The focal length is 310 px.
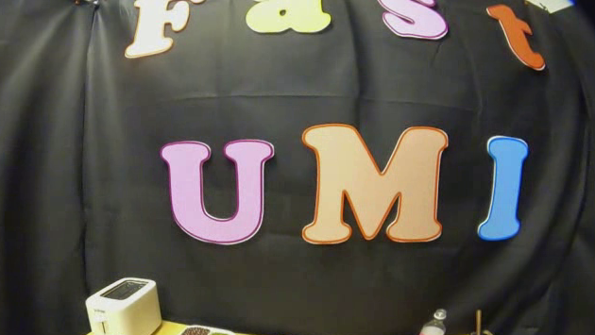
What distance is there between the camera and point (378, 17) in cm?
71.7

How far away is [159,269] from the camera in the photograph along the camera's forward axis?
0.721 meters

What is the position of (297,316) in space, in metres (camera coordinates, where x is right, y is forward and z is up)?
(0.024, 0.697, -0.428)

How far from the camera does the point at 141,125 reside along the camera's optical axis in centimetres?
75.6

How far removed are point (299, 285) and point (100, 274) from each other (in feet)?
2.006

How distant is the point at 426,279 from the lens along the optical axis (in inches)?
27.24

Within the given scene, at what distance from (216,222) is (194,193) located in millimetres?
101

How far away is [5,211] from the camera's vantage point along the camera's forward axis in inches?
19.95

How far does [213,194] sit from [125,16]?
776 millimetres

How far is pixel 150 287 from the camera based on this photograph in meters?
0.648

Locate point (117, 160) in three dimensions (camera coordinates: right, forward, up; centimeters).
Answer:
(-50.7, 75.5, 3.5)

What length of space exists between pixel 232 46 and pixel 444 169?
63.2 centimetres

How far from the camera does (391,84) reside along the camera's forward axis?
0.707m

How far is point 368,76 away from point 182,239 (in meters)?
0.670

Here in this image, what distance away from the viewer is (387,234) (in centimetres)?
69.0

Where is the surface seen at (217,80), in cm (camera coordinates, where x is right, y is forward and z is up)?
(-19.1, 73.8, 26.0)

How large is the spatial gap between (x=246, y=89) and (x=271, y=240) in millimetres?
424

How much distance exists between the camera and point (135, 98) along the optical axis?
2.509ft
